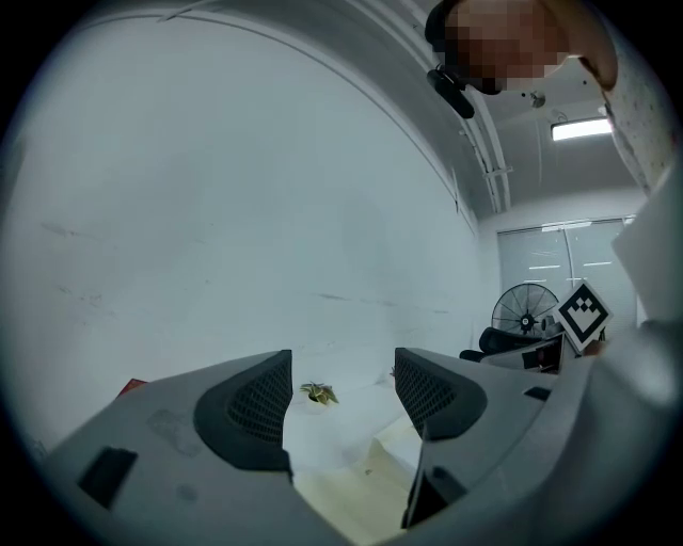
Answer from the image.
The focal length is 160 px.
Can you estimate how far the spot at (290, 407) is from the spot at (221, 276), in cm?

35.4 centimeters

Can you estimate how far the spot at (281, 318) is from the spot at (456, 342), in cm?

138.5 centimeters

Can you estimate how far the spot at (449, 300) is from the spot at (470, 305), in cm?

70.6 centimeters

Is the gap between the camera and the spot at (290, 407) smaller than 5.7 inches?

no

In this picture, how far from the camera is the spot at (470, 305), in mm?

1393 millimeters

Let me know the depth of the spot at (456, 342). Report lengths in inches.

43.2 inches

